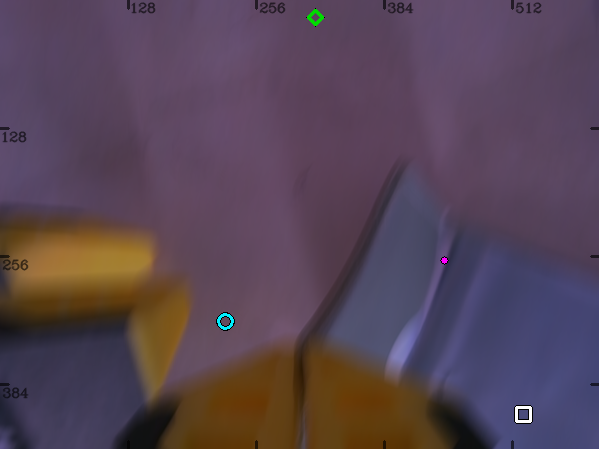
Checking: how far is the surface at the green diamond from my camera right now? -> Approx. 161 mm.
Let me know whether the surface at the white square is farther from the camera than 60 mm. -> Yep.
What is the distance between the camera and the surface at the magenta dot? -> Approx. 132 mm.
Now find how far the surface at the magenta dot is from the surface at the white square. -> Approx. 59 mm.
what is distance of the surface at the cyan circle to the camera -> Approx. 178 mm.
